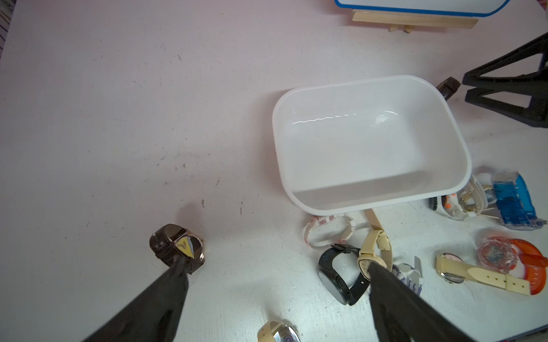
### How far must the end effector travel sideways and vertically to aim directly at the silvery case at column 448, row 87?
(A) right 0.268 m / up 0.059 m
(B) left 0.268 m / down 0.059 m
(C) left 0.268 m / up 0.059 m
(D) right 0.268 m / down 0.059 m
(A) right 0.268 m / up 0.059 m

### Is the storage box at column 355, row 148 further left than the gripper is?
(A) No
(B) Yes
(A) No

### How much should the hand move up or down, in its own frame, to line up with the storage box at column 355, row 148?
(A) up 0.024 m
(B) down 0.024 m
(B) down 0.024 m

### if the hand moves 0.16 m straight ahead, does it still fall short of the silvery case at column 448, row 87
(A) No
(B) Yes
(B) Yes

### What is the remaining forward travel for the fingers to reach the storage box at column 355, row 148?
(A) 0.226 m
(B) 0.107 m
(A) 0.226 m

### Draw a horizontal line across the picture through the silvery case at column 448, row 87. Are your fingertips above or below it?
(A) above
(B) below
(B) below

